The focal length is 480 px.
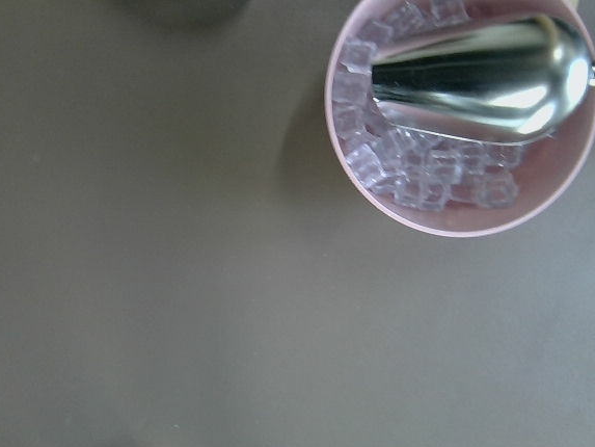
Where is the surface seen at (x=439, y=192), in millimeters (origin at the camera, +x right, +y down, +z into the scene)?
(121, -26, 412)

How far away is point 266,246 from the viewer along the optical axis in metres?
0.43

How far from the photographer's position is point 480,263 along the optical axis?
450 millimetres

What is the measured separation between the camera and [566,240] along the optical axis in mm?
457

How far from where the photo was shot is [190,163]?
1.369 feet

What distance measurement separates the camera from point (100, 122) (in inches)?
16.02

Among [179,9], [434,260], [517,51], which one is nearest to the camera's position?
[517,51]

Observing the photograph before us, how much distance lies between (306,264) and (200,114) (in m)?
0.16

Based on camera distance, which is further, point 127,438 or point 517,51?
point 127,438

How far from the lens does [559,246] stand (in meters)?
0.46

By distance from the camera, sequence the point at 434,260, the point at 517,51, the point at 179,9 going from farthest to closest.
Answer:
1. the point at 434,260
2. the point at 179,9
3. the point at 517,51

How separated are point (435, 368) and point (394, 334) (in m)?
0.05

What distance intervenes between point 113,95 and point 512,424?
47.6 centimetres

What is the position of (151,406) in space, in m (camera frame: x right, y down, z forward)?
(-0.131, 0.164, 0.430)

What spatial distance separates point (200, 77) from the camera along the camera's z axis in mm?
413

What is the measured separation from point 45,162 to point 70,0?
0.454 feet

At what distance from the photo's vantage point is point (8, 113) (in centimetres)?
39.9

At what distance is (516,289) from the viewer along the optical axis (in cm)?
45.6

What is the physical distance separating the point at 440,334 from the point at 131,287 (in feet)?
0.93

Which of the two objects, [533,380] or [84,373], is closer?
[84,373]

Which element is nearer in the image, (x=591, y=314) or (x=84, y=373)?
(x=84, y=373)

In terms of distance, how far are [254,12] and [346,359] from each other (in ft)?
1.05

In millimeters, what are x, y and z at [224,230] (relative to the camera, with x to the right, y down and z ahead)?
(-65, 6, 425)
